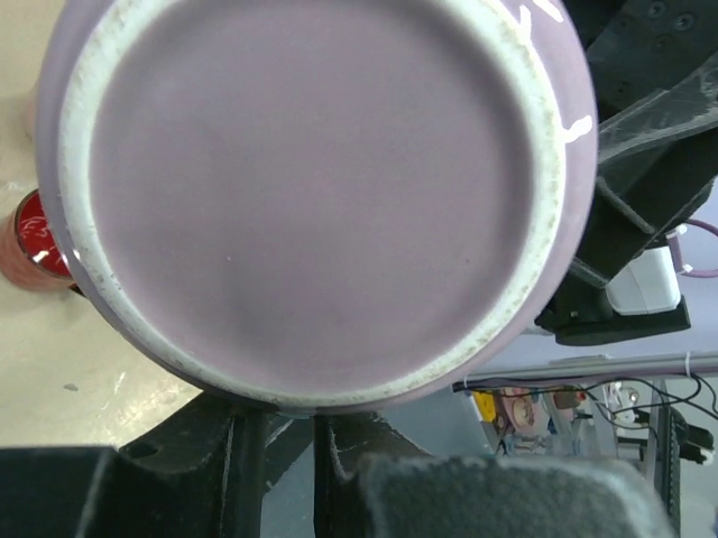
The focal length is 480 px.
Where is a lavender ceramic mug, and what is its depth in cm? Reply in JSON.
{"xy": [316, 157], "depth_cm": 6.8}
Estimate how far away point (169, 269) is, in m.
0.077
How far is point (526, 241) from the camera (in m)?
0.070
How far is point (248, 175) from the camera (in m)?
0.069
